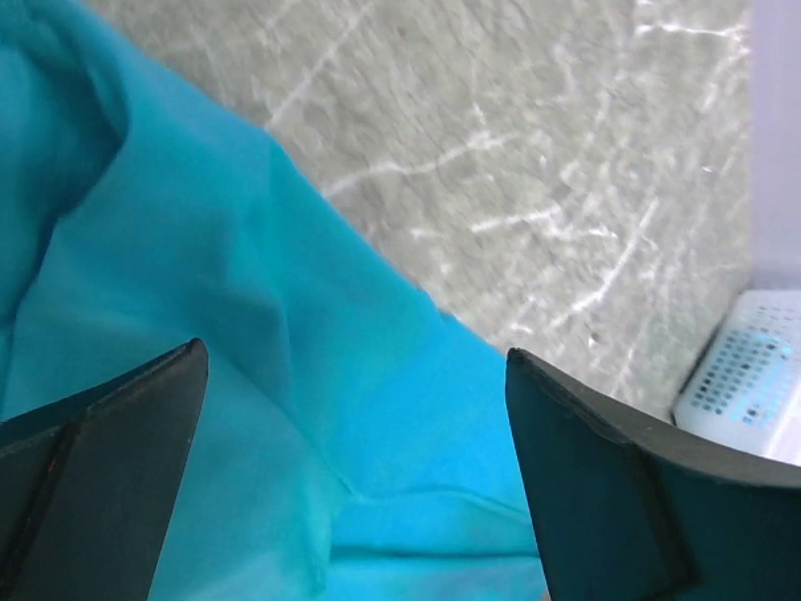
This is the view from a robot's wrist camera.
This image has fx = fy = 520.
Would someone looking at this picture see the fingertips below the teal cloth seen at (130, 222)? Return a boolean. true
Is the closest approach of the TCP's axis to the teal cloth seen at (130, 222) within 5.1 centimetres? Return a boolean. false
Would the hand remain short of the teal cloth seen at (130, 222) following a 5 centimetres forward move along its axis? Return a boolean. false
